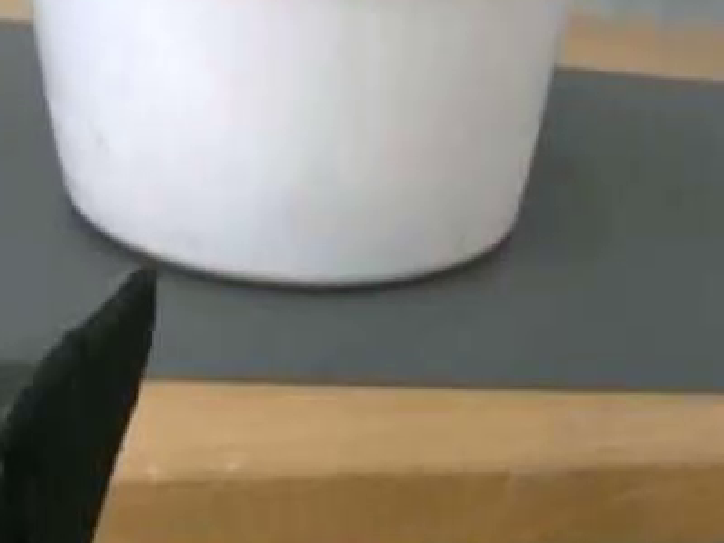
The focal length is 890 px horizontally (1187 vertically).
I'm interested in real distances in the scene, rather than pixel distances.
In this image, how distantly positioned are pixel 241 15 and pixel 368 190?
6.1 centimetres

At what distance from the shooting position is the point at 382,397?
268 mm

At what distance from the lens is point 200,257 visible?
0.307 meters

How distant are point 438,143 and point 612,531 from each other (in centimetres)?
11.3

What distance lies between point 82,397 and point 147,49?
0.185 m

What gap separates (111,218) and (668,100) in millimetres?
410

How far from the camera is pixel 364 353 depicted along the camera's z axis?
0.287 m

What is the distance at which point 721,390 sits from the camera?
0.283 meters

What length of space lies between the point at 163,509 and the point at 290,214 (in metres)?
0.090

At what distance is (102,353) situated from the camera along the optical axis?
0.372 ft

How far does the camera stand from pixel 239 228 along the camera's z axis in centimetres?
29.9

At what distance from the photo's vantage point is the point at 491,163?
0.325 metres

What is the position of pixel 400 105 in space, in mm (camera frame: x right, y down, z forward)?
(13, -40, 289)

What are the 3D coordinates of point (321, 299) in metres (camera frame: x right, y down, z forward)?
(-0.014, 0.008, 0.312)

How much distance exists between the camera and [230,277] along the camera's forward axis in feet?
1.043

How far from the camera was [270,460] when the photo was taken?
24.3 centimetres

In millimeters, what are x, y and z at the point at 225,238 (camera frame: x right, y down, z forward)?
(-45, -8, 301)

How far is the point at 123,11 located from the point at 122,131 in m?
0.033
